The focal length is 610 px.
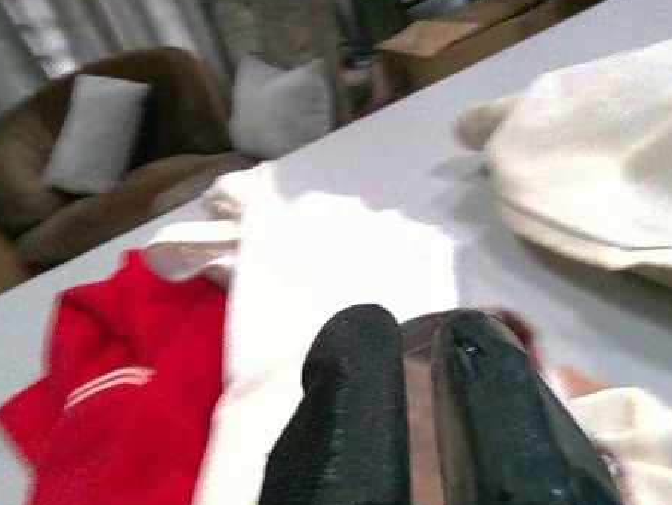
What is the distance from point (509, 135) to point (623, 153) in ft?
0.239

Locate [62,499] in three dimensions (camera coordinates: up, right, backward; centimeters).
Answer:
(-9.4, -10.3, -22.6)

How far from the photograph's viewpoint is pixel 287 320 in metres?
0.248

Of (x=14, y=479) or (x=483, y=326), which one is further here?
(x=14, y=479)

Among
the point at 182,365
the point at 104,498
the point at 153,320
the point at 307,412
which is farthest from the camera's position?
the point at 153,320

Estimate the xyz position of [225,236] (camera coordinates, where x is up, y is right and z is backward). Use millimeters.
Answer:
(8, -56, -309)

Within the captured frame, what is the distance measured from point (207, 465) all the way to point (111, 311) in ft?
0.620

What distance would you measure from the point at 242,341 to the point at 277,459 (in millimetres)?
178

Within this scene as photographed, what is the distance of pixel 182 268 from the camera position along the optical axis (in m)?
0.301

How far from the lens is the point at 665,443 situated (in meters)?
0.198

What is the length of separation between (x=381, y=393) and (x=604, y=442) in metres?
0.169

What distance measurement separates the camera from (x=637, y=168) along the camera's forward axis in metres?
0.290

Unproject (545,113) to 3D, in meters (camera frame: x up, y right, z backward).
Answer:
(0.081, 0.122, -0.351)

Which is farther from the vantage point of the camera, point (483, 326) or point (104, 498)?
point (104, 498)

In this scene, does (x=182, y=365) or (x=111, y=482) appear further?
(x=182, y=365)

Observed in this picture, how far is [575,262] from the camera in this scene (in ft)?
1.024

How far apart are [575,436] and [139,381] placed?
0.231m

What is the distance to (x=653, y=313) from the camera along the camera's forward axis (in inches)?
10.42

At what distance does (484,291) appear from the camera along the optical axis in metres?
0.320

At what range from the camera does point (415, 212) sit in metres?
0.408

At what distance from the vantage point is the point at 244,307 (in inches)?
10.18

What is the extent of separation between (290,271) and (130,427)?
95mm

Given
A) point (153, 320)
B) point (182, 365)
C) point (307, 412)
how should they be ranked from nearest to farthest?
1. point (307, 412)
2. point (182, 365)
3. point (153, 320)
